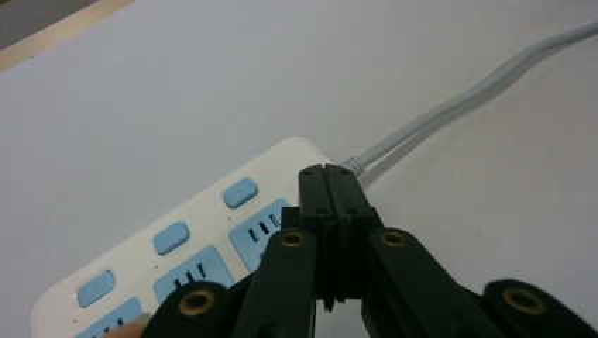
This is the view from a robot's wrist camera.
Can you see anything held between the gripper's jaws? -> No, the jaws look closed with nothing visible between them.
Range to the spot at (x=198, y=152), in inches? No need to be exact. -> Looks like 9in.
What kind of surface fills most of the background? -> It is a plain, flat, pale grey or whitish surface.
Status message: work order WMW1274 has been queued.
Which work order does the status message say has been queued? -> The queued work order is WMW1274.
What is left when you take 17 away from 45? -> Taking 17 away from 45 leaves 28.
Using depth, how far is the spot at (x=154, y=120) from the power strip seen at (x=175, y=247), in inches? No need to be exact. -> About 5in, straight-line.
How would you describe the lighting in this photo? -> Rather dim and soft
